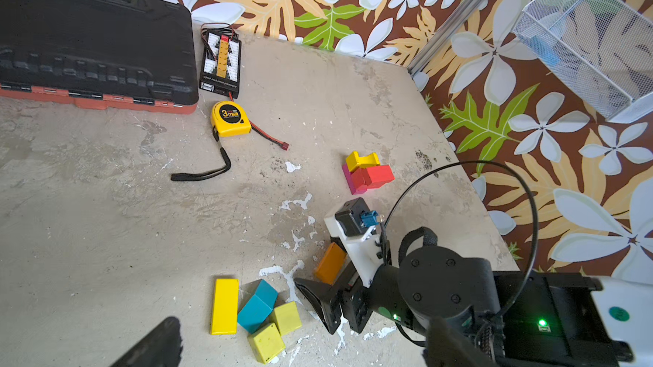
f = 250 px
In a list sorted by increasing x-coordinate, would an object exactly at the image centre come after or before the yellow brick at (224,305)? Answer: After.
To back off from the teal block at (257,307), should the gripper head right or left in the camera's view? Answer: Right.
